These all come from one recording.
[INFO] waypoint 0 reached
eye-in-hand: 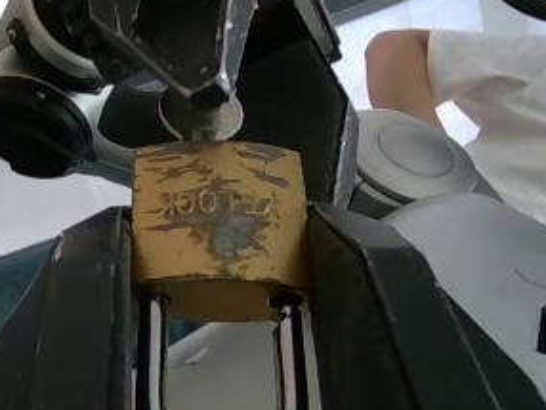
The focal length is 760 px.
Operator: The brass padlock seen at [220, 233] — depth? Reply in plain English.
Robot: Estimated at 0.093 m.
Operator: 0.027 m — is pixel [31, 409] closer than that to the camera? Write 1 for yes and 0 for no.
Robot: 0
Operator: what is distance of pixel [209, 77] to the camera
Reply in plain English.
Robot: Somewhere near 0.099 m.
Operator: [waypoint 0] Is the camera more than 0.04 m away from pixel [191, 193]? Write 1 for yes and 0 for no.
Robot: 1
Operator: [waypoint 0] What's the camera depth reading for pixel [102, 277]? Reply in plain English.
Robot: Somewhere near 0.080 m.
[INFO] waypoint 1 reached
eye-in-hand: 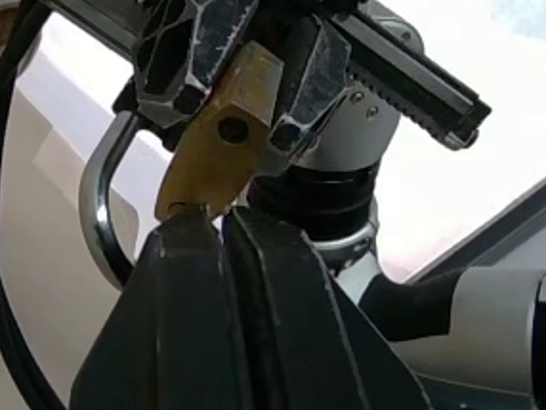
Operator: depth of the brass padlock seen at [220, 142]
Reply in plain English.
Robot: About 0.122 m from the camera.
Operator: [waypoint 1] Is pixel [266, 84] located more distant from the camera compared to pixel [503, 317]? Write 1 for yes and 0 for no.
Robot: 0
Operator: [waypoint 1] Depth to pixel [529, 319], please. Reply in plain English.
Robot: About 0.322 m.
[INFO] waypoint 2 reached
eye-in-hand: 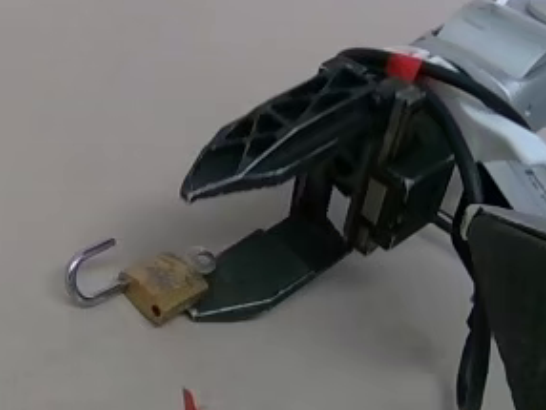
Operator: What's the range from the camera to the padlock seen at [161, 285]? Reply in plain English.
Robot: It's about 0.259 m away.
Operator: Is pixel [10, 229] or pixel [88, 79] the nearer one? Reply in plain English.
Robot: Going with pixel [10, 229].
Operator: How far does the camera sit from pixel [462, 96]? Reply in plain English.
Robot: About 0.285 m.
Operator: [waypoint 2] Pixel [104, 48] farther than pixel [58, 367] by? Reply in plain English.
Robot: 0.139 m more distance.
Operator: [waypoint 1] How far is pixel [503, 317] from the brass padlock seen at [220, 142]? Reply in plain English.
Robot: It comes to 0.238 m.
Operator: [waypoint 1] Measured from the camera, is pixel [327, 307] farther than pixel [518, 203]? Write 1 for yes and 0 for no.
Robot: 0
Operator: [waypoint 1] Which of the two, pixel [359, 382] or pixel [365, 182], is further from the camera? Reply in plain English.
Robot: My answer is pixel [365, 182].
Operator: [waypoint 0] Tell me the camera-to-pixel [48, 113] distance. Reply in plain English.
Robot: Looks like 0.269 m.
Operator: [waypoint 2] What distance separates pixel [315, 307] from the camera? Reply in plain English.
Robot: The depth is 0.302 m.
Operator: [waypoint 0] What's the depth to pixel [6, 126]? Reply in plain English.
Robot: Somewhere near 0.269 m.
